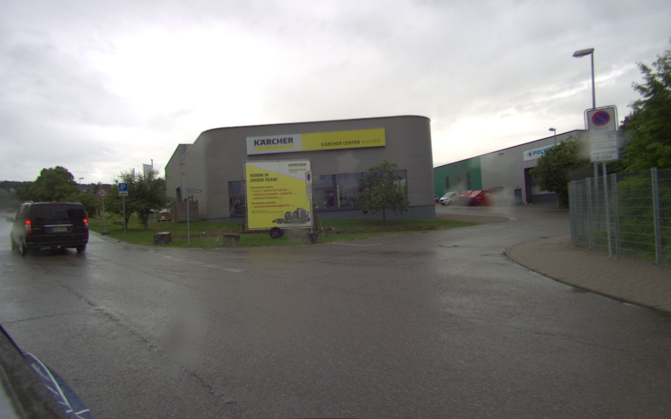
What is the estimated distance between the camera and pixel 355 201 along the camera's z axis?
99.6ft

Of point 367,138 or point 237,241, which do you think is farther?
point 367,138

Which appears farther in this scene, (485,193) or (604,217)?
(485,193)

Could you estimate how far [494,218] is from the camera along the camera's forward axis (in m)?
29.6

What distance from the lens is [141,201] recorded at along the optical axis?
2426cm

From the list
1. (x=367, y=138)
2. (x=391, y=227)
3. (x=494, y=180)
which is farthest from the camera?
(x=494, y=180)

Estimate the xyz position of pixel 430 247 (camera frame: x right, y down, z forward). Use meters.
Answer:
(3.91, 1.47, 13.58)

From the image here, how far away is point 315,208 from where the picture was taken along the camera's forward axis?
19.0m

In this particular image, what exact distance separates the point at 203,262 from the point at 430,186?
24464 millimetres

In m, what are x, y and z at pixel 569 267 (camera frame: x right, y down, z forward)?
(5.49, 1.33, 8.01)

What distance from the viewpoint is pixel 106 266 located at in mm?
9615

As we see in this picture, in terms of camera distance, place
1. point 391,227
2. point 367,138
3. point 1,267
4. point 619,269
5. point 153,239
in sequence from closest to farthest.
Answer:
point 619,269, point 1,267, point 153,239, point 391,227, point 367,138

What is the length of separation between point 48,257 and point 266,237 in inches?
389

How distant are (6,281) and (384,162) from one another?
2602 centimetres

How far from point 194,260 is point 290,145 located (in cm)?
2038

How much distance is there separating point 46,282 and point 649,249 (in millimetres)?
14812

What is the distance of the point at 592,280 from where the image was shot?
6.73m

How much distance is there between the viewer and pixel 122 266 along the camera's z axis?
382 inches

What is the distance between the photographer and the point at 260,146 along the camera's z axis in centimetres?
3010

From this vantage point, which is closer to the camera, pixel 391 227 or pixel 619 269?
pixel 619 269

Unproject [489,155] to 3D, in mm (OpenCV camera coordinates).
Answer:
(24223, -7853, 53169)

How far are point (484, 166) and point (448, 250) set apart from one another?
47.0 metres

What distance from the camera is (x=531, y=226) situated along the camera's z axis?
69.1 ft
